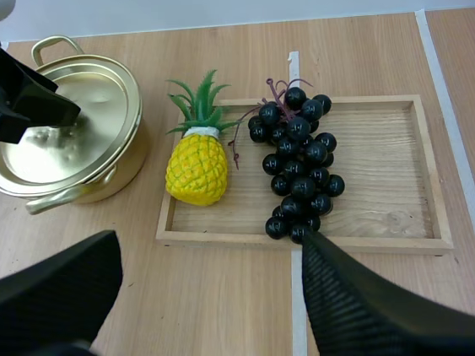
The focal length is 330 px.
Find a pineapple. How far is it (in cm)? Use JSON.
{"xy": [196, 178], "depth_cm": 28.7}
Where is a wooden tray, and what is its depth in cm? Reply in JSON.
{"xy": [389, 212], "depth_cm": 30.5}
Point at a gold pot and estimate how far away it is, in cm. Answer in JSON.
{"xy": [83, 162], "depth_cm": 30.2}
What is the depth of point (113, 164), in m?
0.299
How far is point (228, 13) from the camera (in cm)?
44.4
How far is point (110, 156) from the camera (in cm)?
29.8
